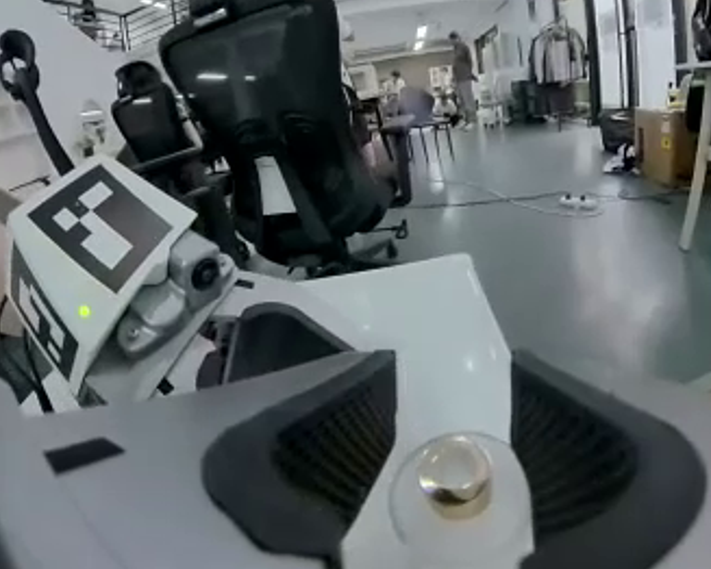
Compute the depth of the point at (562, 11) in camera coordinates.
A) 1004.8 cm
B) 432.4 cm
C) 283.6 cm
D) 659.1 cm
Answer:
C
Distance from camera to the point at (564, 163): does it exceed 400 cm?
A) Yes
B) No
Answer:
B
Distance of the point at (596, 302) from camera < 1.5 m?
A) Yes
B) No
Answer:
A
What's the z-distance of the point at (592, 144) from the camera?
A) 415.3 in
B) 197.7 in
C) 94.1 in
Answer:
C
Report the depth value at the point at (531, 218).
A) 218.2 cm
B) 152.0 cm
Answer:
B
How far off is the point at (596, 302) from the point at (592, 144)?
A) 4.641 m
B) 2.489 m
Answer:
B
